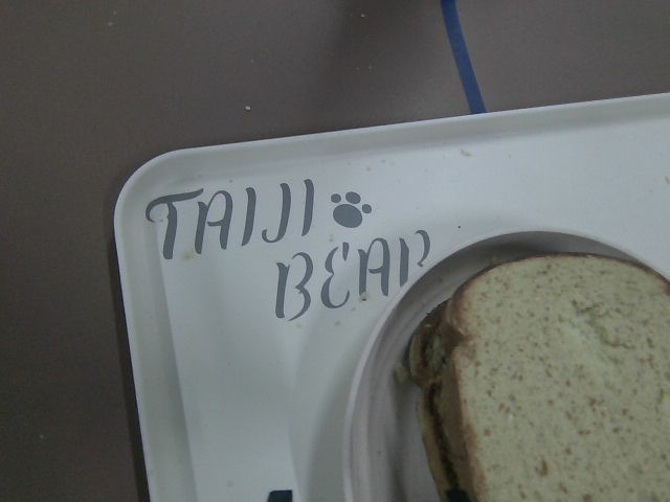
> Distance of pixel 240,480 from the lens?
Close to 20.0 cm.
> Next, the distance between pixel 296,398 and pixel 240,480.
Around 3.9 cm, point to point.
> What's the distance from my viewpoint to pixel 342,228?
Estimated at 24.3 cm.
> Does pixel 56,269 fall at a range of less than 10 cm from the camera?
no
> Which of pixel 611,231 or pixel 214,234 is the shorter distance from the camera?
Pixel 214,234 is in front.
